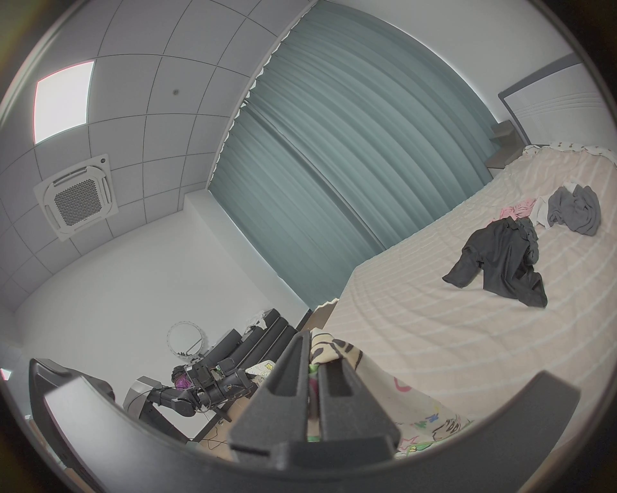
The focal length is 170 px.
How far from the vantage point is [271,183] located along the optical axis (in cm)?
205.2

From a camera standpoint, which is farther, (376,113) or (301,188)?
(301,188)

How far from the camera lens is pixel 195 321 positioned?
192.7 cm

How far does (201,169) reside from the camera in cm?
227.5

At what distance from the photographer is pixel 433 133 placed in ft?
3.44

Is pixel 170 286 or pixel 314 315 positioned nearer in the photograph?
pixel 170 286

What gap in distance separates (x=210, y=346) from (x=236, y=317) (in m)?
0.56

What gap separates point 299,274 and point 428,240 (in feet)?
6.02

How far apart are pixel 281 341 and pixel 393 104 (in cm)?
307.3

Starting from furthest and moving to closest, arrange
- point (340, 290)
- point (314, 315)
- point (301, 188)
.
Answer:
1. point (314, 315)
2. point (340, 290)
3. point (301, 188)

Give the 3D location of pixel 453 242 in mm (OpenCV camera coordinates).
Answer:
(831, -19, 763)

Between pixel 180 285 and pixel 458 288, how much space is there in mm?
2946

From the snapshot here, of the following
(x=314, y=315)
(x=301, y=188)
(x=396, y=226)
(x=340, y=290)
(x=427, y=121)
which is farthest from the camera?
(x=314, y=315)

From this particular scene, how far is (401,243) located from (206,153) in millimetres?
2834

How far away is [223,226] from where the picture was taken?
8.519ft

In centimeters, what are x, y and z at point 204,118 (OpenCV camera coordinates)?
(-129.9, -159.5, 153.5)

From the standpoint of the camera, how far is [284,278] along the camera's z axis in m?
2.71

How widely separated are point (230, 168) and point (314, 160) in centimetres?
145.1

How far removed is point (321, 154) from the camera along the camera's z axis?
160.4cm

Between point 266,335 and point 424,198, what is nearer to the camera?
point 424,198

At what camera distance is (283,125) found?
1.63 meters

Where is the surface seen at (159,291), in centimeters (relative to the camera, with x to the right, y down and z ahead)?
(-210.3, 64.7, 181.1)

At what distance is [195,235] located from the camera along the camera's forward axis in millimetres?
2526
